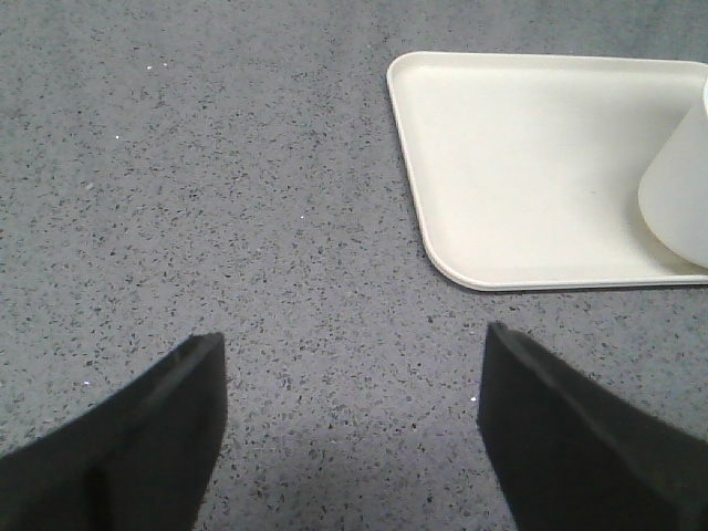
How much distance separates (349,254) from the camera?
12.68 inches

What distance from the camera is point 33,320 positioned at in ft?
0.905

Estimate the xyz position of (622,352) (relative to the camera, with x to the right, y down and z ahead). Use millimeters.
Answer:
(149, 62, 304)

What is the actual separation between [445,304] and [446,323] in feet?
0.039

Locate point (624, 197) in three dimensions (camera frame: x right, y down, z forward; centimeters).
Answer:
(18.5, -3.0, 37.5)

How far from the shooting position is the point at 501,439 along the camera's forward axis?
0.343 feet

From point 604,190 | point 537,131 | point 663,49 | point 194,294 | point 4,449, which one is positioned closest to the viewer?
point 4,449

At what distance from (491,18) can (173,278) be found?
377mm

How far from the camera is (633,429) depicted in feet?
0.244

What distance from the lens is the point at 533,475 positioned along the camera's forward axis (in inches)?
3.60

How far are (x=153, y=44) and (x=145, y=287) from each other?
220 mm

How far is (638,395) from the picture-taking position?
290 mm

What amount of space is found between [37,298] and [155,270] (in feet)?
0.192

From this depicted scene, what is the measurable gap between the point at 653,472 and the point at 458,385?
222mm

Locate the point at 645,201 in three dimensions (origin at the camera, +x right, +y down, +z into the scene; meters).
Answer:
(0.174, -0.023, 0.328)

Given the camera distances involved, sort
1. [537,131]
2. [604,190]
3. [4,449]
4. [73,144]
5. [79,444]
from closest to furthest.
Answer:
1. [79,444]
2. [4,449]
3. [73,144]
4. [604,190]
5. [537,131]

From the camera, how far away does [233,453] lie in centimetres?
24.9

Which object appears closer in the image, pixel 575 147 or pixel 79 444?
pixel 79 444

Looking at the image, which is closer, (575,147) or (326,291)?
(326,291)

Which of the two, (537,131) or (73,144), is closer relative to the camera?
(73,144)

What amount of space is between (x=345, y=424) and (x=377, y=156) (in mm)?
186

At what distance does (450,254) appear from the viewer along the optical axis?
32.9 cm

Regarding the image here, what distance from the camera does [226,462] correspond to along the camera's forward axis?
0.245 meters
